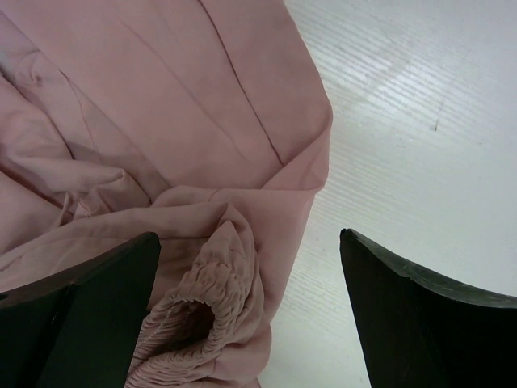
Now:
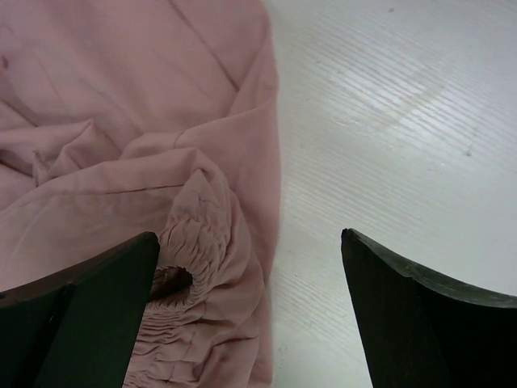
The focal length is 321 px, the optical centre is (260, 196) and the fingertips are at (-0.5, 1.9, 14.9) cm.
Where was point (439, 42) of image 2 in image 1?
[402, 15]
